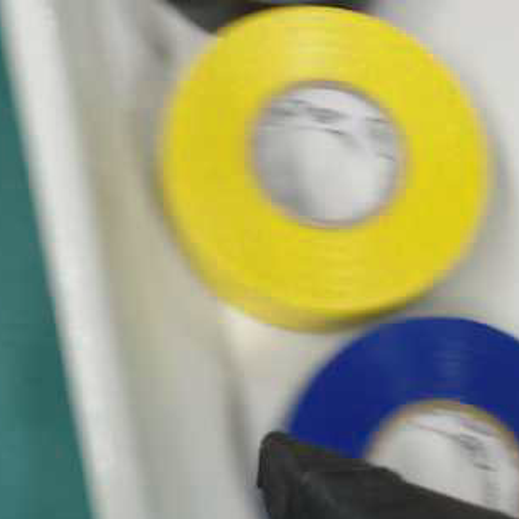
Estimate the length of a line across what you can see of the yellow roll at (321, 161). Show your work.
True size ≈ 7.5 cm
Edge pixels: (178, 230), (463, 93)
Size in pixels = sqrt((463 - 178)^2 + (230 - 93)^2) = 316 px
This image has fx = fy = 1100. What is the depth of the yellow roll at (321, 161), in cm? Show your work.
Distance from the camera = focal length * true size / size in pixels = 1100 * 7.5 / 316 = 26.1 cm
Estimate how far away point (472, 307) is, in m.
0.265
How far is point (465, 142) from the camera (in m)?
0.252
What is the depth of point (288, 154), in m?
0.264
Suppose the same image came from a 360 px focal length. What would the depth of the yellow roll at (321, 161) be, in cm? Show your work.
Distance from the camera = focal length * true size / size in pixels = 360 * 7.5 / 316 = 8.5 cm
